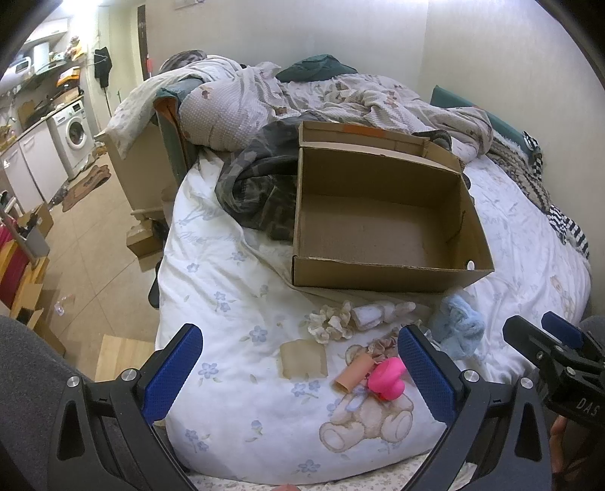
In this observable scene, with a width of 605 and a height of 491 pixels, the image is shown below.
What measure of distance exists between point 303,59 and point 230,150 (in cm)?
120.8

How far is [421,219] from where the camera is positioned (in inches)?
15.58

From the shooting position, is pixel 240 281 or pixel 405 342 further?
pixel 240 281

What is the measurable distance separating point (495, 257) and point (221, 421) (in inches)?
22.12

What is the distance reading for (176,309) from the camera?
28.2 cm

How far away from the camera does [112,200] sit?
1218 millimetres

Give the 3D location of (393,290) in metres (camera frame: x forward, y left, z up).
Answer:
(0.310, -0.132, -0.047)

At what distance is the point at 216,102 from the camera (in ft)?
1.457

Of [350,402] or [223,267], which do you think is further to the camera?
[223,267]

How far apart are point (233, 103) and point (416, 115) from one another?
2.577ft

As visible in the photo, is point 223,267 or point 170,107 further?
point 170,107

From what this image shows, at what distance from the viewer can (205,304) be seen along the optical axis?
29.2 centimetres

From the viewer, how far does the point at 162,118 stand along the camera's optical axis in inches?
17.09

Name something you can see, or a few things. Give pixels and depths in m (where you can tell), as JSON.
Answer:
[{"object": "pink heart-shaped toy", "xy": [388, 378], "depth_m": 0.213}, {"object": "peach tube", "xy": [354, 374], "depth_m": 0.237}, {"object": "washing machine", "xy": [76, 132]}, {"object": "white rolled cloth", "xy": [373, 314], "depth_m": 0.270}, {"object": "empty open cardboard box", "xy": [386, 276], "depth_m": 0.266}, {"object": "light blue fluffy cloth", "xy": [459, 332], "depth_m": 0.229}]

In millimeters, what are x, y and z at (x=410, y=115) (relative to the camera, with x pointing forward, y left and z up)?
(538, -324, 417)

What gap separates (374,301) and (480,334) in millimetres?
155

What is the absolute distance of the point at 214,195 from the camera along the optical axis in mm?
438

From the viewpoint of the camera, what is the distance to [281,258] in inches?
13.84
